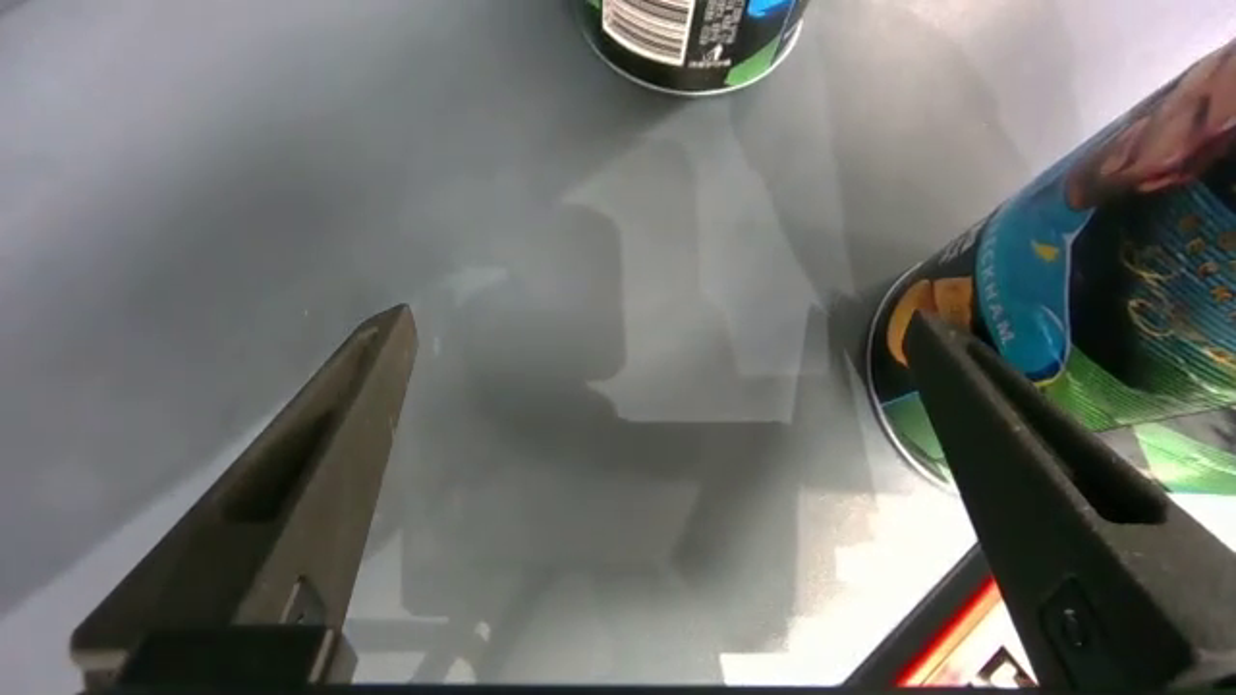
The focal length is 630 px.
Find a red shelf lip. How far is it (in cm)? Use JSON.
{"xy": [924, 663], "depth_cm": 14.5}
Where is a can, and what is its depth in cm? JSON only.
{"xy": [688, 47], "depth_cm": 16.0}
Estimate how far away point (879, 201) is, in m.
0.174
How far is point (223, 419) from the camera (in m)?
0.159
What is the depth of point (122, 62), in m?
0.186
